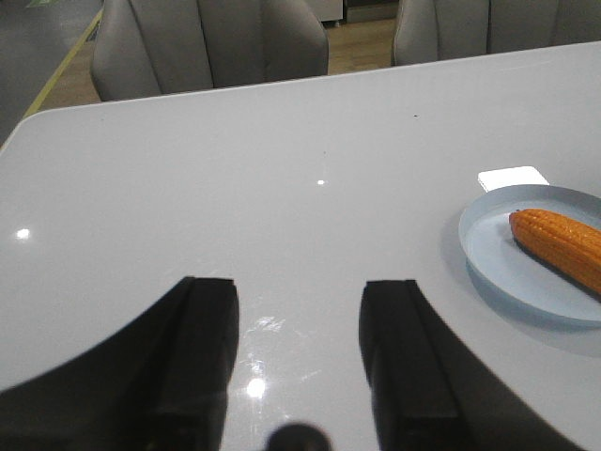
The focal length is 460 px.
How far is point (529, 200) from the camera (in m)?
0.52
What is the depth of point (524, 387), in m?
0.36
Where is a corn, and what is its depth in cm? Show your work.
Pixel: (559, 246)
Edges: (549, 266), (578, 222)
Size in pixels = √((578 - 549)² + (266 - 222)²) = 53 px
True size ≈ 4.9 cm
Distance = focal length · true size / size in pixels = 460 · 4.9 / 53 = 42.5 cm
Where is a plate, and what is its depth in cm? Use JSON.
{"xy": [493, 258], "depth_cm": 45.8}
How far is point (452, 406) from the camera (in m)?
0.07
